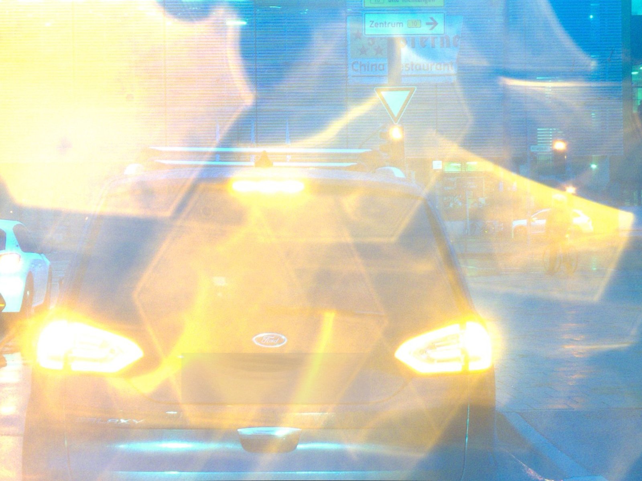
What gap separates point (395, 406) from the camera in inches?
183

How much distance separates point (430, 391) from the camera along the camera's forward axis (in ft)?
15.5

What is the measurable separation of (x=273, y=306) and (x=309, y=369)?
250mm

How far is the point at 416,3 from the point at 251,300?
22939 millimetres

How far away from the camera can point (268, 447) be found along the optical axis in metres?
4.63

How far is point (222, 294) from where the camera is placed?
15.5 feet

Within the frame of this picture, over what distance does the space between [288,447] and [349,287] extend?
583 millimetres

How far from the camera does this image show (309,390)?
472cm

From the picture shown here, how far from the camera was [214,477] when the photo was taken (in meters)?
4.71

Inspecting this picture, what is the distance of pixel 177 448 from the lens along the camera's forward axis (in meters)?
4.68

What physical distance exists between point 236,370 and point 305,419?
291 millimetres

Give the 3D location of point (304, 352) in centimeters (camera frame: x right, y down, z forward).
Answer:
(-6, 38, 472)

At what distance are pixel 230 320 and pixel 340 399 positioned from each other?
0.46m

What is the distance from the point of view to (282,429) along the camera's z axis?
15.4 ft

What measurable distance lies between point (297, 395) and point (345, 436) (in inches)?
8.4

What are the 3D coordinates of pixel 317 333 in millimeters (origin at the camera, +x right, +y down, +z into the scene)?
(-10, 319, 4727)

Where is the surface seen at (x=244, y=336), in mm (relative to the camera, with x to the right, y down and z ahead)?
(-264, 329, 4740)

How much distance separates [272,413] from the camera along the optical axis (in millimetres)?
4683
